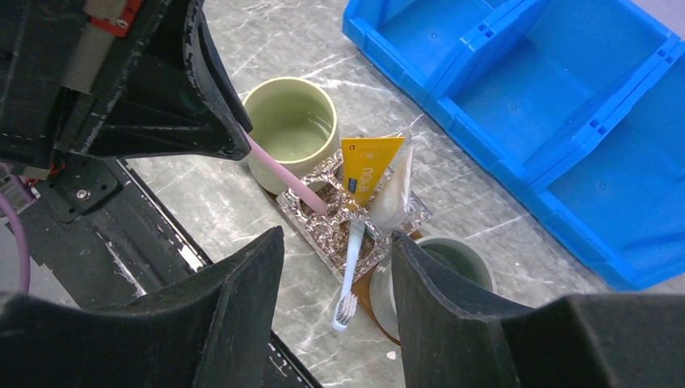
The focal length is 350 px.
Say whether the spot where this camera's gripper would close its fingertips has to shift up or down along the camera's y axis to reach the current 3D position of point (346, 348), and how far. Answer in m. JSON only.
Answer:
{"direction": "down", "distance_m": 0.148}

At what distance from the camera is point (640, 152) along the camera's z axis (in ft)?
1.545

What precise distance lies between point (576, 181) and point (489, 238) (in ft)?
0.480

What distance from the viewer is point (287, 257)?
1.303 feet

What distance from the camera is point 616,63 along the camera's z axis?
447mm

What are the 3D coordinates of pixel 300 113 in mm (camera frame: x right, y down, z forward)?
(-54, -87, 386)

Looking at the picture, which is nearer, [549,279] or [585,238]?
[585,238]

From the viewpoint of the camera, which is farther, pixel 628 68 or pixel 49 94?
pixel 628 68

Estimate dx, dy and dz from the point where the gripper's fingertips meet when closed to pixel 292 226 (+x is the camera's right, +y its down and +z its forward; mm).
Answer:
(-59, 21, 258)

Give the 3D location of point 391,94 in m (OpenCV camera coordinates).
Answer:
(0.057, -0.133, 0.474)

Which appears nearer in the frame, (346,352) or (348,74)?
(346,352)

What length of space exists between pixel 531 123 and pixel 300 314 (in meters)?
0.387

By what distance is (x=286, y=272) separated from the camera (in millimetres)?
392

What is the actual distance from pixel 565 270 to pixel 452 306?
427 mm

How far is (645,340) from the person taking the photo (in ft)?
0.101

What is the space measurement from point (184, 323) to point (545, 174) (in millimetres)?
392

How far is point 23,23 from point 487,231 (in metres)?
0.429

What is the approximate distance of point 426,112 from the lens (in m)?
0.468

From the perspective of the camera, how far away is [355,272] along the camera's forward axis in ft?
0.949

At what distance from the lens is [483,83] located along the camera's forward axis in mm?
487

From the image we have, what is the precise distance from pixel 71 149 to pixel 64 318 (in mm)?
132

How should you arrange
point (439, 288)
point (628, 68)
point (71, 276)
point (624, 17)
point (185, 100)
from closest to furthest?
point (439, 288) → point (185, 100) → point (71, 276) → point (624, 17) → point (628, 68)

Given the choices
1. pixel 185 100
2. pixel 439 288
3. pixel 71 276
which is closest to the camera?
pixel 439 288

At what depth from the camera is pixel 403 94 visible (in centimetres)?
47.4

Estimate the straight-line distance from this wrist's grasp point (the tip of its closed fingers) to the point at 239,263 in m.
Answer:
0.054

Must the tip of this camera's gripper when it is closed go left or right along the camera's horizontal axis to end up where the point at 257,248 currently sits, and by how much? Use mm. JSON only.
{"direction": "left", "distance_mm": 25}

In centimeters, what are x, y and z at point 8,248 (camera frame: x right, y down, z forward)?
(-36.7, 6.1, 37.4)
